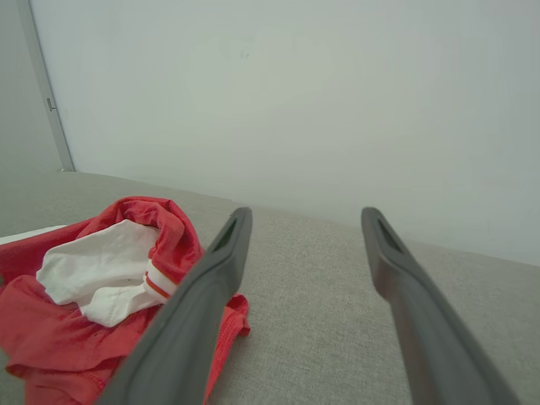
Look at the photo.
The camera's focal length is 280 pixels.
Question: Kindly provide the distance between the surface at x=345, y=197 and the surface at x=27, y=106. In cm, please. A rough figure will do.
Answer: 91 cm

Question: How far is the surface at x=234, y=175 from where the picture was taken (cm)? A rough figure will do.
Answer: Roughly 71 cm from the viewpoint.

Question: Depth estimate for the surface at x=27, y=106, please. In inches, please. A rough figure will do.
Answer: 32 in, roughly.

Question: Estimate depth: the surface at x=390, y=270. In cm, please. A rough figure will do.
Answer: Roughly 7 cm from the viewpoint.

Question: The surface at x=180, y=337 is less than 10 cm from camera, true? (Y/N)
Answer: Y

